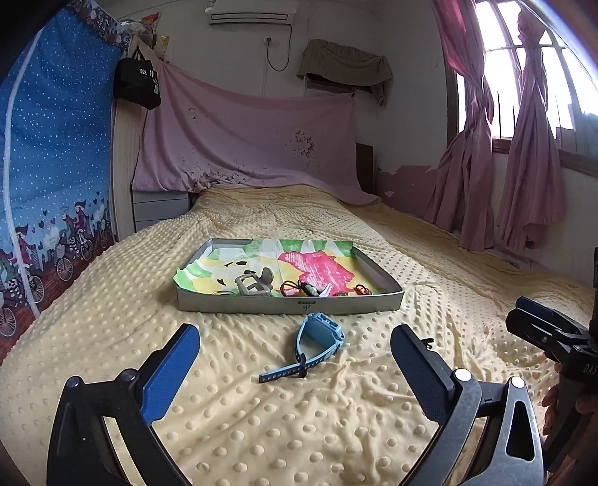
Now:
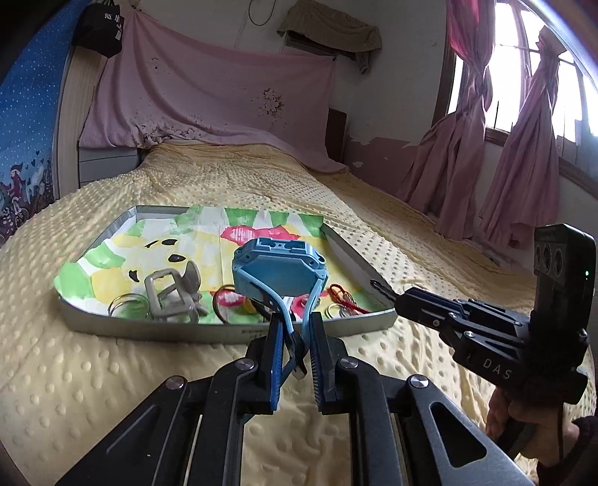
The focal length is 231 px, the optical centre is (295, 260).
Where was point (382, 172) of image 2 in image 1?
[410, 198]
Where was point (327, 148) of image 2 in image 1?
[359, 182]
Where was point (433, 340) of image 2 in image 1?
[433, 317]
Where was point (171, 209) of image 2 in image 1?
[239, 241]
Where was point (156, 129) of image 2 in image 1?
[204, 175]
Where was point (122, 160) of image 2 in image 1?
[174, 203]
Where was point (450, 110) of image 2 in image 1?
[460, 129]
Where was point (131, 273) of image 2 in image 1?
[219, 280]
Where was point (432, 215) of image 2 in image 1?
[457, 232]
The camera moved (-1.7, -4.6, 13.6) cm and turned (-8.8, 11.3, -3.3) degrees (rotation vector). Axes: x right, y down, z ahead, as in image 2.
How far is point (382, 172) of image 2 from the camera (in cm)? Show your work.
Match in image 1: (410, 198)
Lens distortion: too large to triangulate
Depth ≈ 138.8 cm
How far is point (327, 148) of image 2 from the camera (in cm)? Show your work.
Match in image 1: (359, 182)
Lens distortion: too large to triangulate
Depth ≈ 169.4 cm
